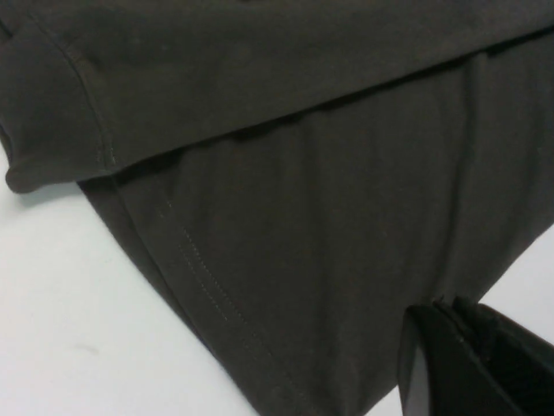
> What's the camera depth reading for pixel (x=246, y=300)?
27.4 centimeters
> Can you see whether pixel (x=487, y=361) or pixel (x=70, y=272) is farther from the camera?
pixel (x=70, y=272)
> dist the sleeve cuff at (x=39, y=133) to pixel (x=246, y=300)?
14.5 centimeters
